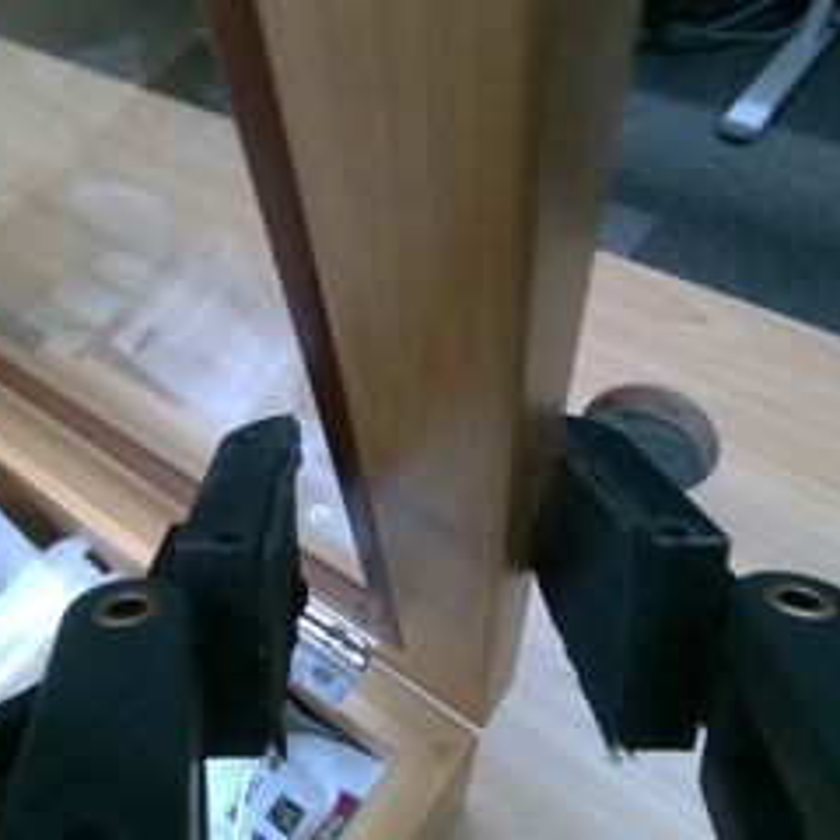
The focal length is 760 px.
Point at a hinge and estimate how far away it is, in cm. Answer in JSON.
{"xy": [334, 649], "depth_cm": 16.7}
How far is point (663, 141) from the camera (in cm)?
145.3
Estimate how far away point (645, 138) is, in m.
1.47
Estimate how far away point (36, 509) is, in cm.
21.7
